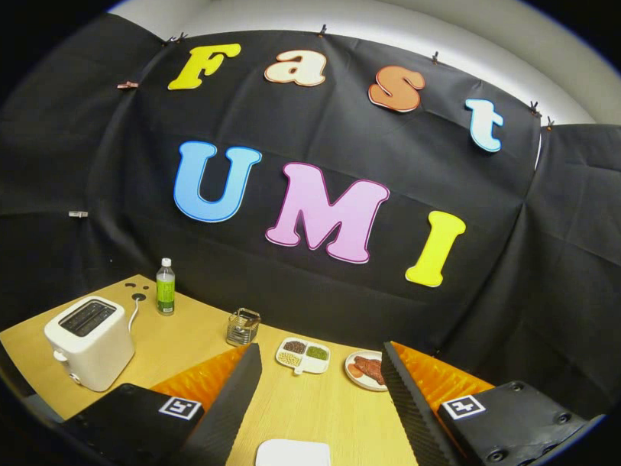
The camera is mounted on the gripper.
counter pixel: (320, 413)
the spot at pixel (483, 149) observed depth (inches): 27.7
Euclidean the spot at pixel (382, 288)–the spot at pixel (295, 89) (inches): 33.4
